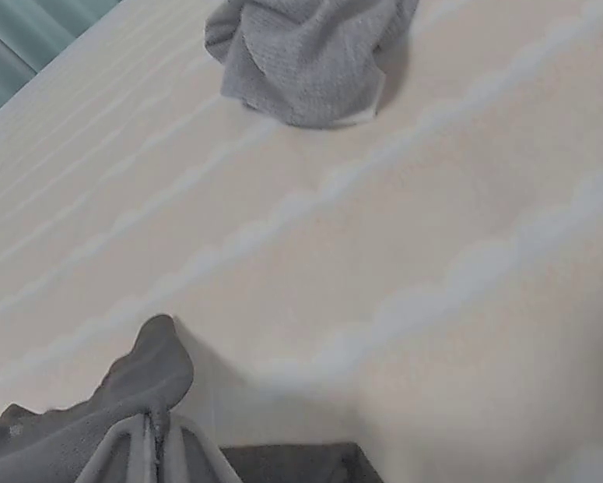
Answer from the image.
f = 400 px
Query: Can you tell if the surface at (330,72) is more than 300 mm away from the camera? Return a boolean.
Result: false
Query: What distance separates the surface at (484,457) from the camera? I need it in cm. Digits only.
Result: 12.0
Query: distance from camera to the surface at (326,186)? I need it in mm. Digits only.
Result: 206
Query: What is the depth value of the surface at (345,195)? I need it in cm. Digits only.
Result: 19.7
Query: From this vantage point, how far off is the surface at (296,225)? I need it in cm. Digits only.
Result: 19.9
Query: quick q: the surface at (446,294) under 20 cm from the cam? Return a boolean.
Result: true
